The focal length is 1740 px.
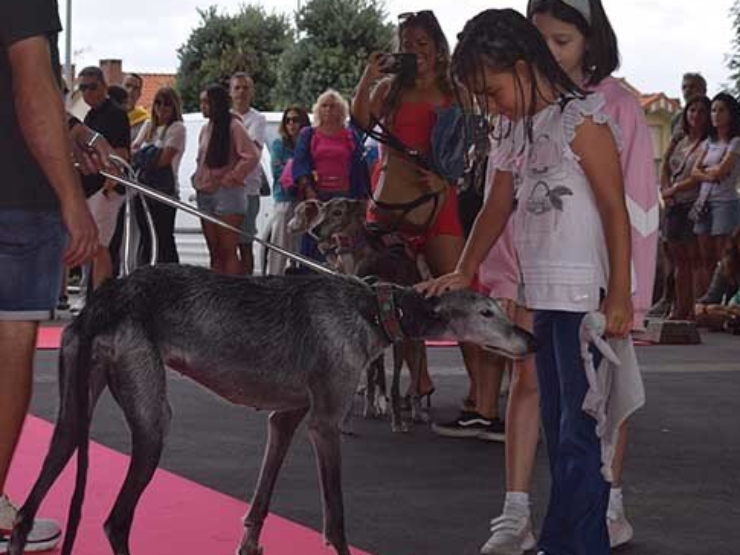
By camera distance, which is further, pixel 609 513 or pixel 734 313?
pixel 734 313

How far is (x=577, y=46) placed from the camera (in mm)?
5266

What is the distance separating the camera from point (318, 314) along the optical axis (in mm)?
4845

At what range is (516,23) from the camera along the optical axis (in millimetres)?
4979

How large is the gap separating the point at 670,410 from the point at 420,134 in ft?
7.56

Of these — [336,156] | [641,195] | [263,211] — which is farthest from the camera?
[263,211]

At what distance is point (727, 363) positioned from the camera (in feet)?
41.0

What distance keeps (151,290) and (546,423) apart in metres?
1.27

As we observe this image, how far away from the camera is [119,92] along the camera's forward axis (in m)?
15.0

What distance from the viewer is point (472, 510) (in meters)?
6.32

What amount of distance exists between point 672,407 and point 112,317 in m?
5.78

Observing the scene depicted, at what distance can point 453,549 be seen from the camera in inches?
220

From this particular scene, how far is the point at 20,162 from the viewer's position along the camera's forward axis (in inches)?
200

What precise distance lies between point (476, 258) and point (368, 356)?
663mm

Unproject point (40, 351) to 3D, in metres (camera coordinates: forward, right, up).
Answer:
(12.40, -2.37, -0.53)

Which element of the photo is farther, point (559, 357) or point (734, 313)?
point (734, 313)

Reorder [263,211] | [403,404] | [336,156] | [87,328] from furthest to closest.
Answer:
[263,211] → [336,156] → [403,404] → [87,328]

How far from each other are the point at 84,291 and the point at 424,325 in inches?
468

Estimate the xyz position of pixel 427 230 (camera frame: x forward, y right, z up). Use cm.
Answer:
(853, 28, 23)

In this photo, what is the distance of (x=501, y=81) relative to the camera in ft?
16.4

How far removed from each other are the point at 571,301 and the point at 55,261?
1.54 metres

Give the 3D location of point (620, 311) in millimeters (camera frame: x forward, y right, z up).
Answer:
(4885, 698, -95)
